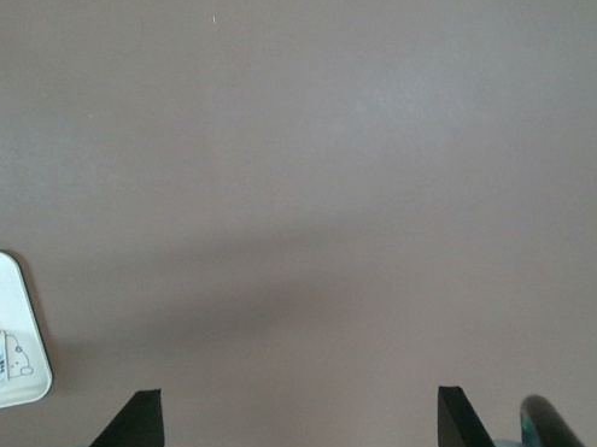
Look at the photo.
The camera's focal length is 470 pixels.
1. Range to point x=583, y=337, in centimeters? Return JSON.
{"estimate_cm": 61.7}
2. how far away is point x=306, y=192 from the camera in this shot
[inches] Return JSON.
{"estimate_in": 24.4}
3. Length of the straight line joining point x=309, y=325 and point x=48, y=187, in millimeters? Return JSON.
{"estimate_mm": 398}
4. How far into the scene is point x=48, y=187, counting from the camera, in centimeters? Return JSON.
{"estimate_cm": 64.7}
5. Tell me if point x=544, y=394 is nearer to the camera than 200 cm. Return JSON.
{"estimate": true}
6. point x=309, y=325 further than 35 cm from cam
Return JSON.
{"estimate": true}
